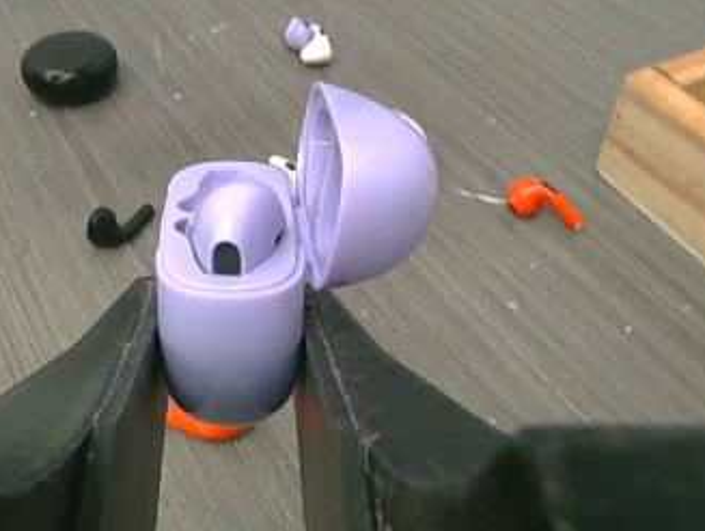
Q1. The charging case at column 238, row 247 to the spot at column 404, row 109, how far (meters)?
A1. Approx. 0.319 m.

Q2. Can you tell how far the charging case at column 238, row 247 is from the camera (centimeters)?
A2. Approx. 11.1 cm.

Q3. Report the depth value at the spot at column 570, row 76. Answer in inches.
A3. Approx. 17.5 in.

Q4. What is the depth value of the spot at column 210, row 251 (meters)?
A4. Approx. 0.110 m.

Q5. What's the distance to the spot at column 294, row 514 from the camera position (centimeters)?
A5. Approx. 27.1 cm.

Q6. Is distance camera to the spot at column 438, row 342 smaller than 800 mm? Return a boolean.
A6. True

